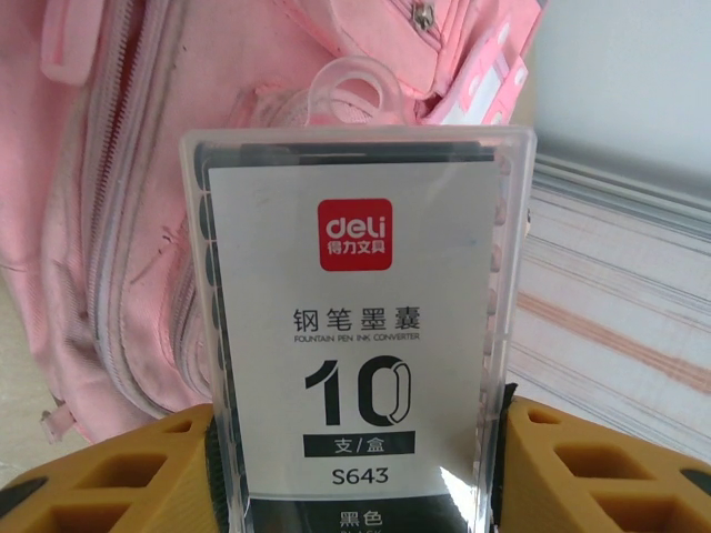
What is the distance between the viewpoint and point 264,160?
0.218ft

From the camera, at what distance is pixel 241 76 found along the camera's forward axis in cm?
14.7

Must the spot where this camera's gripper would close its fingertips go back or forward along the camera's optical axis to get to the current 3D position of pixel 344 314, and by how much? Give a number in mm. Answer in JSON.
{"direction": "back", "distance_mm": 21}

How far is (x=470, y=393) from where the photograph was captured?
3.06 inches

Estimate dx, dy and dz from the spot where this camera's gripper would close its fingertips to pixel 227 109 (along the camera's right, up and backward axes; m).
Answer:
(-0.043, 0.087, -0.054)

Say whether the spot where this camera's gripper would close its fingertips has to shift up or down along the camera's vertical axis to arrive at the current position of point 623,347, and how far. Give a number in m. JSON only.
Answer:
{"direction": "down", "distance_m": 0.098}

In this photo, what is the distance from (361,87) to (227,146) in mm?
125

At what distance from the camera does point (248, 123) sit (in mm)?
151

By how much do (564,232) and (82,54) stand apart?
798 mm

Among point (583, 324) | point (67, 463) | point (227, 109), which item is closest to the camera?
point (67, 463)

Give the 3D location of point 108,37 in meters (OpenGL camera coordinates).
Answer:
(-0.068, 0.064, -0.120)

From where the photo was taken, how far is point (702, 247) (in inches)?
27.06

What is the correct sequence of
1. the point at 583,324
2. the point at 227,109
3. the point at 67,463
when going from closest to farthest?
the point at 67,463 → the point at 227,109 → the point at 583,324

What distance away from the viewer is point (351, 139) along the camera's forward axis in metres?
0.067

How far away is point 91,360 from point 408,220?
14.7 cm

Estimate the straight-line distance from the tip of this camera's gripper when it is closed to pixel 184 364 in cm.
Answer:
10.0

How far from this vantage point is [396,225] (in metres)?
0.069

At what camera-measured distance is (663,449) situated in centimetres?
6.8

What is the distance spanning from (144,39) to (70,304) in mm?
93

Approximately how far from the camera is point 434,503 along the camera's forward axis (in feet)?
0.274

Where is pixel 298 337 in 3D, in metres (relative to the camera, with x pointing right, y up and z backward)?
(-0.009, -0.012, -0.074)

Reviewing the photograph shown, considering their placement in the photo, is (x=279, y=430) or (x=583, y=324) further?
(x=583, y=324)

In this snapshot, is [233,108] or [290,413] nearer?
[290,413]

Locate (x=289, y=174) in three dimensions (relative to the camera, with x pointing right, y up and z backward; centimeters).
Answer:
(-1.0, 1.4, -6.7)

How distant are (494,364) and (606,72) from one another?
28.10 inches

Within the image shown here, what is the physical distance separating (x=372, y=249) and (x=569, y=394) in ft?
2.419
